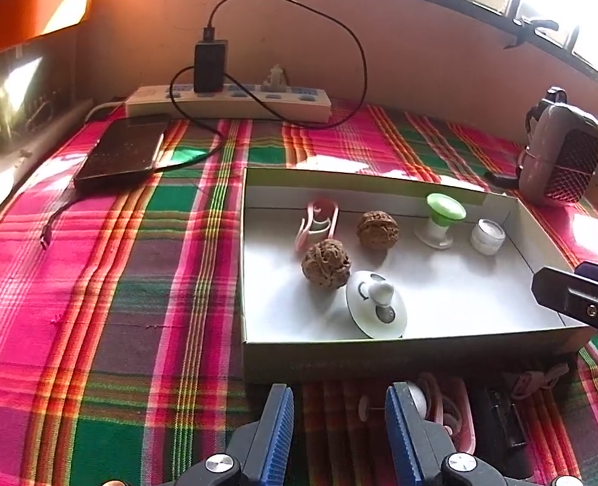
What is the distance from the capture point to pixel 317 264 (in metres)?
0.203

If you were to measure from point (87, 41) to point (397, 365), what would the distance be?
600 millimetres

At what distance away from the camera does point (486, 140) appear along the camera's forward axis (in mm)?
530

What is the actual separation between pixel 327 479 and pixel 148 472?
0.080 metres

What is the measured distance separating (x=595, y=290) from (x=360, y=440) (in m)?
0.127

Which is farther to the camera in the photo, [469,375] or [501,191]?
[501,191]

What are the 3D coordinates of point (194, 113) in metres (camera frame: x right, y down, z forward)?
(-0.128, -0.161, 0.410)

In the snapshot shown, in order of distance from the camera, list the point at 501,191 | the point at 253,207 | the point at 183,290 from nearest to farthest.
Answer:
the point at 183,290 < the point at 253,207 < the point at 501,191

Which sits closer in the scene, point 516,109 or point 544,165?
point 544,165

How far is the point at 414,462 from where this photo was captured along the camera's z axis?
0.228ft

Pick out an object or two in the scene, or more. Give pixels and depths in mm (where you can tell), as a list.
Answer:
- dark phone [122, 153]: 306 mm
- charger [210, 67]: 401 mm
- panda-faced white knob [376, 305]: 184 mm
- small grey heater [564, 153]: 320 mm
- small clear jar [488, 235]
- pink clip [316, 221]: 254 mm

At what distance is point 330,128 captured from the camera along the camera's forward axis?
429mm

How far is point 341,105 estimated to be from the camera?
0.511 meters

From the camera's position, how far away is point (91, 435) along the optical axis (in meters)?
0.132

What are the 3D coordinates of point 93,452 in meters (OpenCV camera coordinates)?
(-0.099, 0.090, 0.126)

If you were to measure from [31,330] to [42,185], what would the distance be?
176 millimetres

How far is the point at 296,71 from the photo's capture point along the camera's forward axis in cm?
51.0

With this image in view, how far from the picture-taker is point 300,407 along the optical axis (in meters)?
0.158
